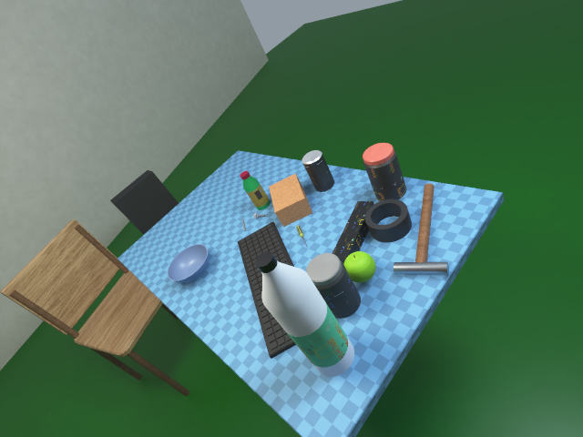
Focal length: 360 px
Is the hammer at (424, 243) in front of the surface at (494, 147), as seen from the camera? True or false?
True
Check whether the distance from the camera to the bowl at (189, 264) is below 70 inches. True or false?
True
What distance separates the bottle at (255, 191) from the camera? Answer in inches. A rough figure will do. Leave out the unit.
46
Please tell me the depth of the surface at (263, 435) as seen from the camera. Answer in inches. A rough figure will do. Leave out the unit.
58
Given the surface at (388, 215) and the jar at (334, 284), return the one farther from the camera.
surface at (388, 215)
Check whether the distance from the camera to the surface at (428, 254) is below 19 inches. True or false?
False
